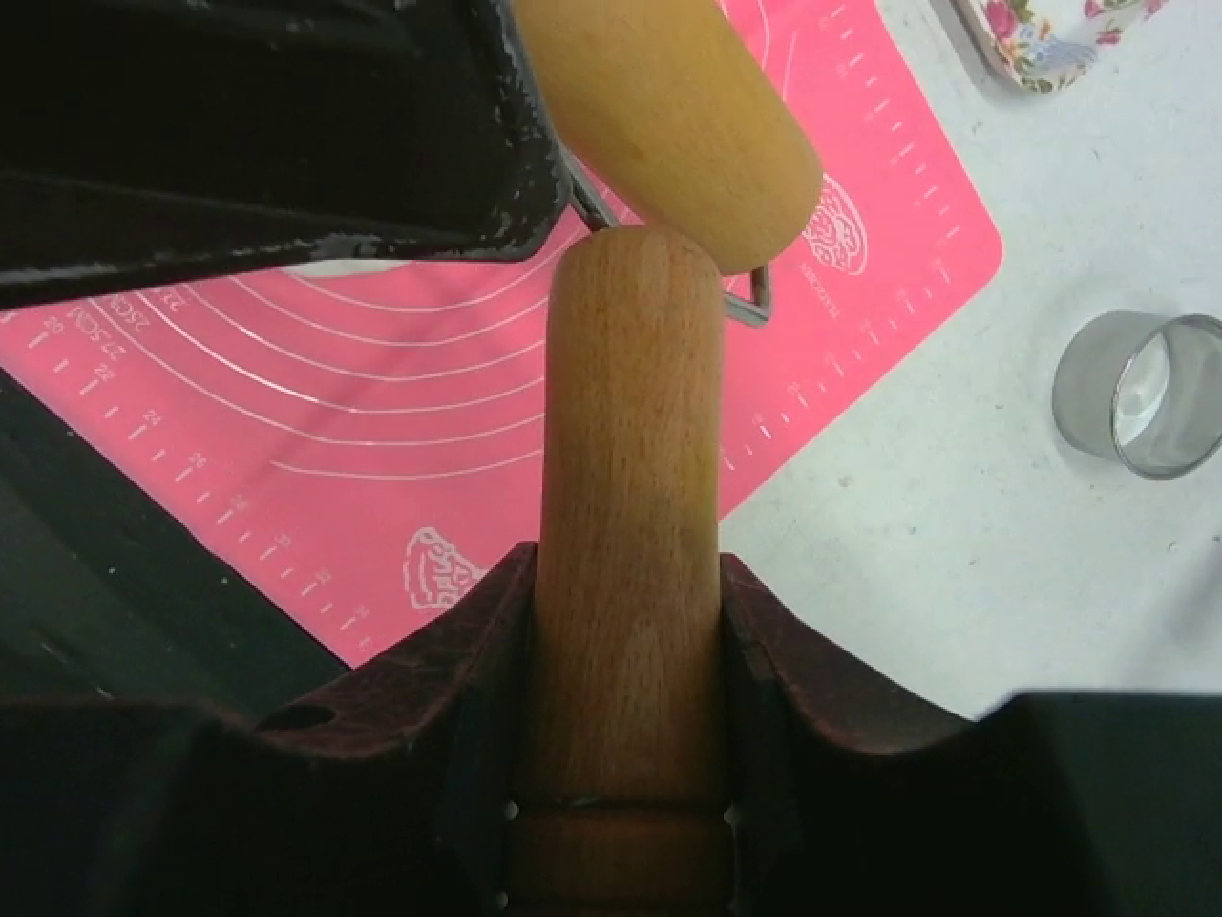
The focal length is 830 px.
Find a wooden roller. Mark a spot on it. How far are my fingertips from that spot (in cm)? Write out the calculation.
Where the fingertips would meet: pixel (622, 559), depth ≈ 14.9 cm
Wooden roller: pixel (619, 831), depth ≈ 9.5 cm
Ahead = object depth - fingertip depth = 9.5 - 14.9 = -5.4 cm
Right of the fingertips ≈ 0.1 cm
Down from the fingertips ≈ 2.5 cm
Total distance = √(ahead² + right² + down²) = √((-5.4)² + 0.1² + 2.5²) = 6.0 cm
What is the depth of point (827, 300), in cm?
32.3
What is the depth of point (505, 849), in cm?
10.9
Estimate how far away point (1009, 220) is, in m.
0.336
